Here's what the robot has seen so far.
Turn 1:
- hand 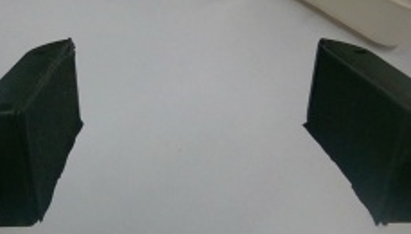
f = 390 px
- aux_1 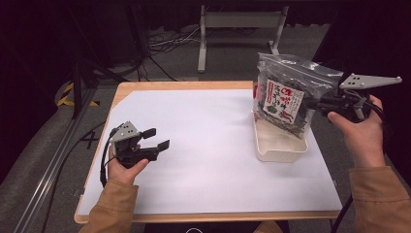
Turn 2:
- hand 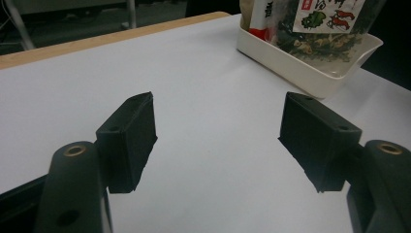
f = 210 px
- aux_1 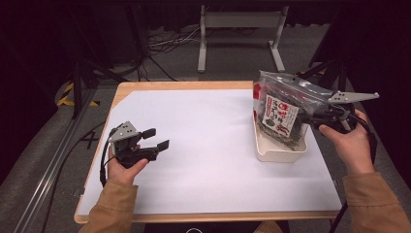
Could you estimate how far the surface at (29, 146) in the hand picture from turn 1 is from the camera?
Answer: It's about 2.8 inches away.
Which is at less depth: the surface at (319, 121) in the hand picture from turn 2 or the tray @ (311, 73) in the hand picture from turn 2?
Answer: The closer one is the surface at (319, 121) in the hand picture from turn 2.
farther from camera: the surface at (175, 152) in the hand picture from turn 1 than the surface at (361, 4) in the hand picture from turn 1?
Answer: No.
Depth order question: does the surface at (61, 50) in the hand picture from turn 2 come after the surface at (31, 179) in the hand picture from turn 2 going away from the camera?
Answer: Yes.
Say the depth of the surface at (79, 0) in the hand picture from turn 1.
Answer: Somewhere near 13.5 inches.
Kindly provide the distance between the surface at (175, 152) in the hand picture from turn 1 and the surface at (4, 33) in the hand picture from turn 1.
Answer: approx 6.8 inches
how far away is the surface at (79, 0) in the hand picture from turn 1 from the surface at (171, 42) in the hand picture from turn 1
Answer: It comes to 3.8 inches.
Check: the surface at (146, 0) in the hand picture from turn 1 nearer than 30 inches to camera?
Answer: Yes.
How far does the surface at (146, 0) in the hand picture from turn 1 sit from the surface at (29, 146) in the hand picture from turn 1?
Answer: Best guess: 12.4 inches.
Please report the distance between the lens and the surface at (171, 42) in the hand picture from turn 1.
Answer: Close to 13.0 inches.
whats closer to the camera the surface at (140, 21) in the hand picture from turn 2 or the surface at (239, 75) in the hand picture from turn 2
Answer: The surface at (239, 75) in the hand picture from turn 2, I think.
